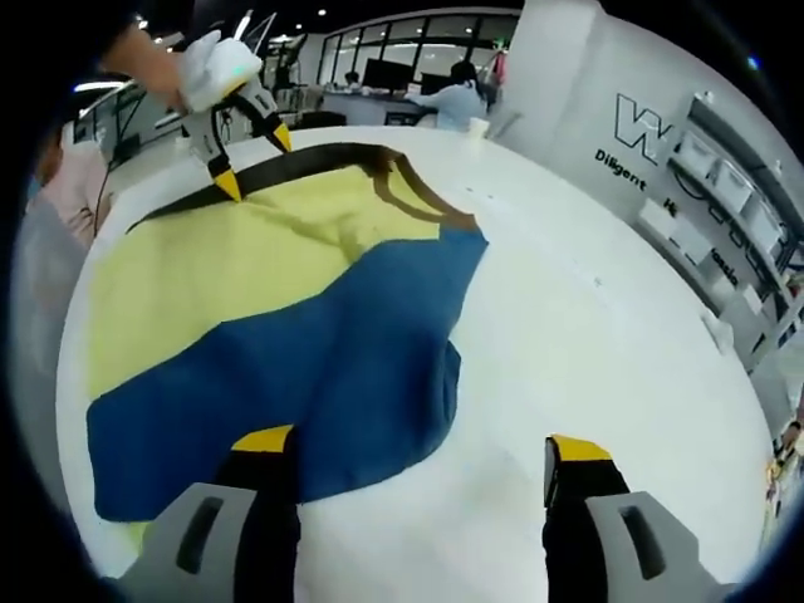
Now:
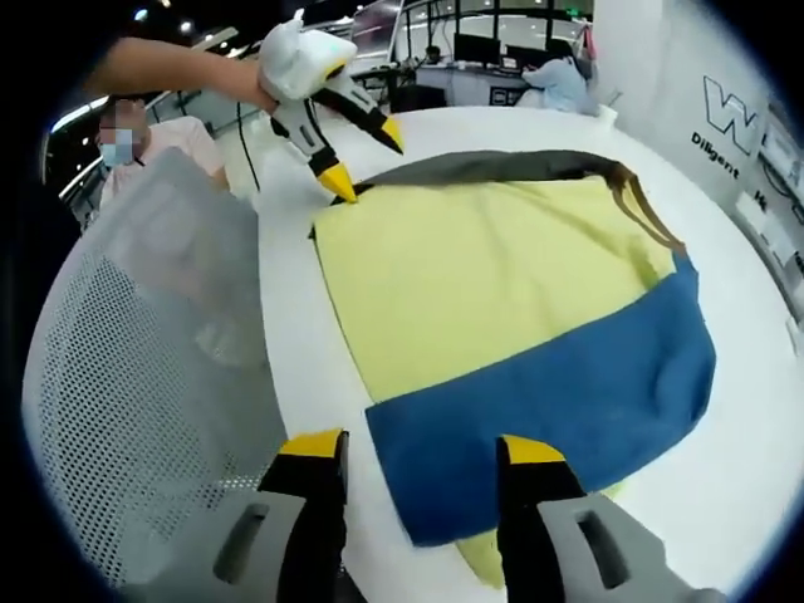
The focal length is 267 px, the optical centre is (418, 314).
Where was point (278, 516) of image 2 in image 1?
on the gripper
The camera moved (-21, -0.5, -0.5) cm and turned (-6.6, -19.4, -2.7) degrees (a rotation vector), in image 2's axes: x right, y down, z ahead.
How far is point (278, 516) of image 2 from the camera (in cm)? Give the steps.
Same point in image 1: it moves with the camera, so can't triangulate
Estimated depth ~ 4.8 cm
